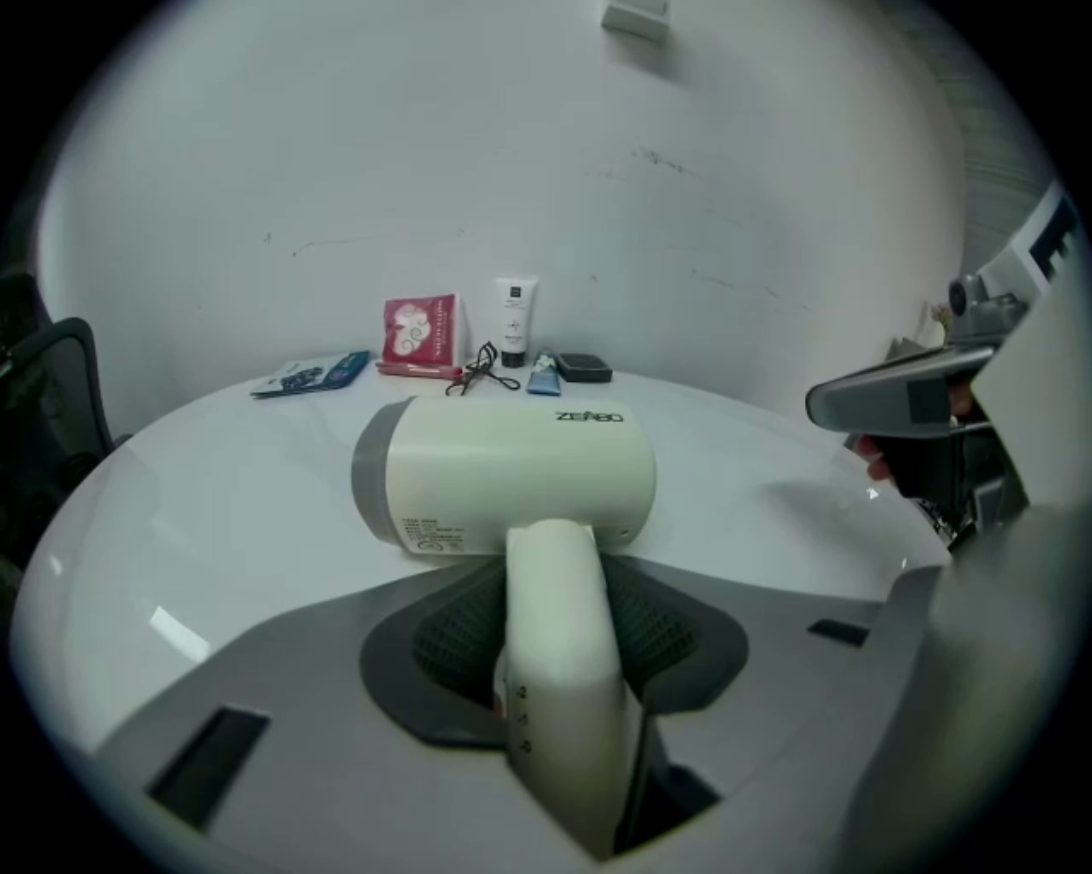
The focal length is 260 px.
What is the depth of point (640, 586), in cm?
6.8
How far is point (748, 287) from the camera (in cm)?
33.2
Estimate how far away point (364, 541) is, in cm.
11.8
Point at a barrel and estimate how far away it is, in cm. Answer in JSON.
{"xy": [514, 477], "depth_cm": 9.4}
